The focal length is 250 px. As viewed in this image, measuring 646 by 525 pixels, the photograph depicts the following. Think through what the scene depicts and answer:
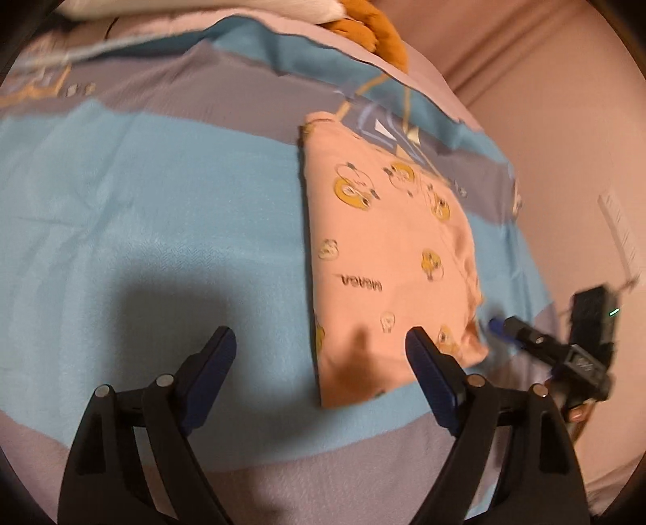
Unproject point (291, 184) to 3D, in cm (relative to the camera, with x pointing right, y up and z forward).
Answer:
(-2.6, 6.4, 19.3)

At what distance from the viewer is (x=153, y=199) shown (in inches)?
5.11

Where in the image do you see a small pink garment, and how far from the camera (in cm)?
(387, 258), 17.4 cm

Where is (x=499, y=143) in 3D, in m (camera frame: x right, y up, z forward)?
(0.937, 0.641, 0.958)

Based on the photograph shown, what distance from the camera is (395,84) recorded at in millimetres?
295

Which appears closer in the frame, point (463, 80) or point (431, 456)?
point (431, 456)

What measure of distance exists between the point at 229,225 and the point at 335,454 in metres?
0.160

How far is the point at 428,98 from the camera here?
320mm

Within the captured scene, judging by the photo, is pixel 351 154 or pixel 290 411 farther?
pixel 351 154

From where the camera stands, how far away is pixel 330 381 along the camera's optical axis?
0.131m

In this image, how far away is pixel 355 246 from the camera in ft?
0.542

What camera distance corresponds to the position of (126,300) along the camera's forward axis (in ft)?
0.328

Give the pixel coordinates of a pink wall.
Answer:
(544, 81)

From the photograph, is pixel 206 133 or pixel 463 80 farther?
pixel 463 80

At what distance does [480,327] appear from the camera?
244mm

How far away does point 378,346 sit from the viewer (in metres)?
0.146

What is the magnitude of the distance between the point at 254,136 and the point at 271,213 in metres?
0.086

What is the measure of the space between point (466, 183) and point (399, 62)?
0.336 m

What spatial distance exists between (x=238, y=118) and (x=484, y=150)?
512mm
